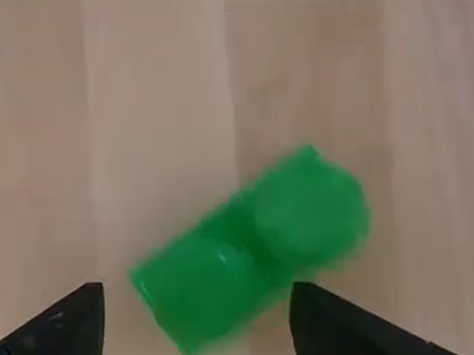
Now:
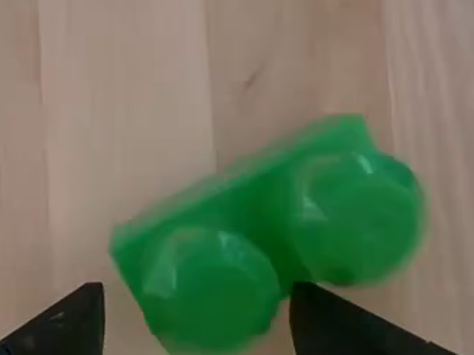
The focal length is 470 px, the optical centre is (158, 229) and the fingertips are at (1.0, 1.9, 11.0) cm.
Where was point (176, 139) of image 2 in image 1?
[203, 143]
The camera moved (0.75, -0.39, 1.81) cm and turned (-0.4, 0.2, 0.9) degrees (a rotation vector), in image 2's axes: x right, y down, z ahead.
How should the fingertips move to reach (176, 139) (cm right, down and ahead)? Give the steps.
Match in image 1: (203, 143)
Lens distortion: small
Without the rotation = (203, 143) rotated by (0.4, -0.2, -0.9) degrees = (200, 139)
Parallax in x = 200 − 176 = 24 px
Pixels from centre = 200 − 158 = 42 px
Depth = (focal length × move right − pixels from centre × move ahead) ÷ parallax = (470 × 0.75 − 42 × 1.81) ÷ 24 = (352.5 − 76.02) ÷ 24 = 276.48 ÷ 24 = 11.5 cm
Right of the camera = (x − centre x) × depth ÷ focal length = (176 − 158) × 11.5 ÷ 470 = 0.4 cm
Down from the camera = (y − centre y) × depth ÷ focal length = (139 − 229) × 11.5 ÷ 470 = -2.2 cm
Offset = (right, down, depth) − fingertips = (0.4, -2.2, 11.5) − (1.0, 1.9, 11.0) = (-0.6, -4.1, 0.5) cm
Would the fingertips close on that exact spot? no
